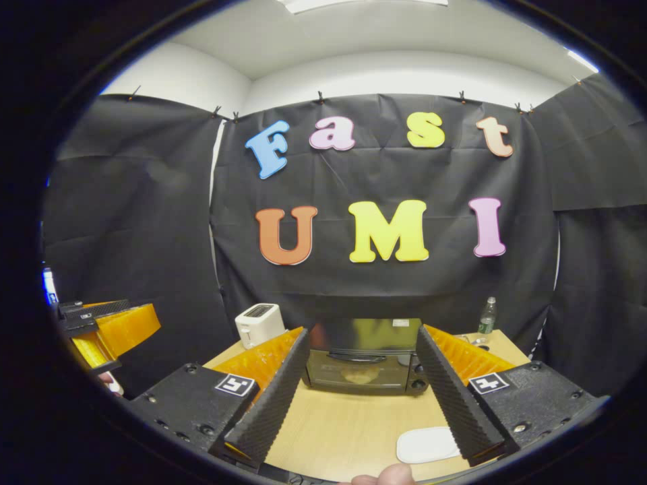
(1) i need the depth for point <187, 316>
In inches, please.
Solution: 31.9 inches
(2) Which is closer to the camera if you compare point <269, 266> and point <490, 326>?
Solution: point <490, 326>
(3) the camera and point <427, 132> less than 10 inches apart?
Solution: nope
(4) Is the camera closer to point <278, 401> than to point <282, 298>?
Solution: yep
(5) Depth to point <459, 393>, please. In inches, please.
Solution: 2.0 inches
(6) Roughly how far is point <459, 393> from point <282, 298> in the actual scene, in inches?
Solution: 39.5 inches
